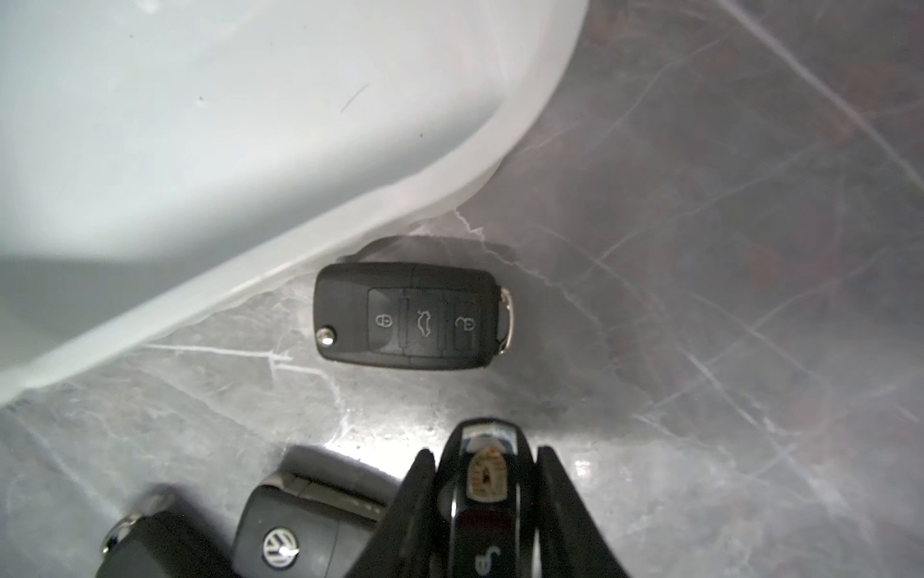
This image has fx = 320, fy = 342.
**Question:** Give me the range from the camera to the black car key @ (412, 316). A rough figure will do.
**Answer:** 11cm

**Question:** real length of the black car key @ (412, 316)? A rough figure will do.
**Answer:** 7cm

